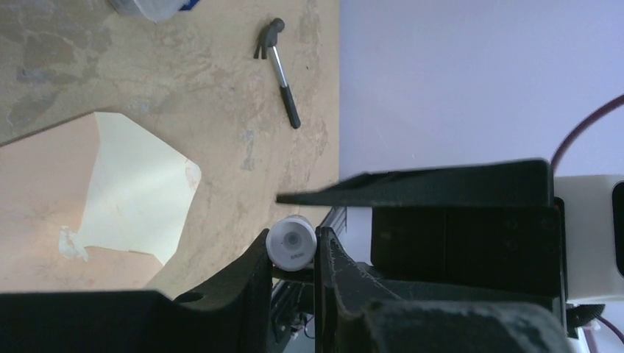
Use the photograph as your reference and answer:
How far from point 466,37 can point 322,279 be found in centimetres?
65.3

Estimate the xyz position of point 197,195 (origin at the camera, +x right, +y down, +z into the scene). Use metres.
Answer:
(-0.130, 0.018, 0.344)

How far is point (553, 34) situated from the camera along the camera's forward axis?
542mm

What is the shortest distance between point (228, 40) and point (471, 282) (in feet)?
1.088

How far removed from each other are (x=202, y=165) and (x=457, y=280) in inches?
10.80

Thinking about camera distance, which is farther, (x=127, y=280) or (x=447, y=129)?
(x=447, y=129)

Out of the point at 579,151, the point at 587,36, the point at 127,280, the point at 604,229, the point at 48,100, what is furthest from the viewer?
the point at 579,151

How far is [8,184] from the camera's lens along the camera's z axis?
19.0cm

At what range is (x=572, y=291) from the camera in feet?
0.464

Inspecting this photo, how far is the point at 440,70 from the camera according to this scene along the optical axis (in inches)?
24.97

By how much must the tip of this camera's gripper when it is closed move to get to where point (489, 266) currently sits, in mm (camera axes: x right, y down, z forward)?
(94, 19, 7)

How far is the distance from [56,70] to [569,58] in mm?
715

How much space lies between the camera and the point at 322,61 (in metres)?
0.595

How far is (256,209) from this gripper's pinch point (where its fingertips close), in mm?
325

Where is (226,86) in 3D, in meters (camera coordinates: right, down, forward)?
(-0.103, -0.105, 0.358)

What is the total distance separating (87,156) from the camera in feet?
0.748

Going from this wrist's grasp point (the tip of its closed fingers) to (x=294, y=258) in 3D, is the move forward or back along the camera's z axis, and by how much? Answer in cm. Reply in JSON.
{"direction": "back", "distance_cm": 3.4}

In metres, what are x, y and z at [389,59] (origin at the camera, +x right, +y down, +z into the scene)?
(0.153, -0.253, 0.663)

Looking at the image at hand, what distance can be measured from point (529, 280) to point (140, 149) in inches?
11.32

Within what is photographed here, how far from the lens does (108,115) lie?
0.782ft

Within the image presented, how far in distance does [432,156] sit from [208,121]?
1.720 ft

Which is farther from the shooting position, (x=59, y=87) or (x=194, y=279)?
(x=194, y=279)

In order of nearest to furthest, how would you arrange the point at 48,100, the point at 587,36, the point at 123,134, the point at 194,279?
the point at 48,100
the point at 123,134
the point at 194,279
the point at 587,36

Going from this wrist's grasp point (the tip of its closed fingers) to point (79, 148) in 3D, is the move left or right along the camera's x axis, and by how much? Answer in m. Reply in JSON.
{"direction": "left", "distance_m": 0.161}

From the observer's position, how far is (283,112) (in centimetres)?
48.7

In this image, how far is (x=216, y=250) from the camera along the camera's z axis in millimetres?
391

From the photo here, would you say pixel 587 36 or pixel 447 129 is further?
pixel 447 129
